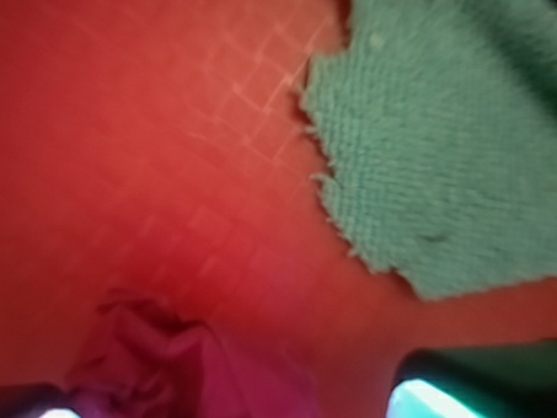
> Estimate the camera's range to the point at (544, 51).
91 millimeters, roughly.
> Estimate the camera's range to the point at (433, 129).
95 millimeters, roughly.
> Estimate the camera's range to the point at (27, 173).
85 millimeters, roughly.
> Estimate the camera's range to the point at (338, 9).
92 millimeters, roughly.
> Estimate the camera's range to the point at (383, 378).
99 millimeters, roughly.
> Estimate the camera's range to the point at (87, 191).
87 millimeters, roughly.
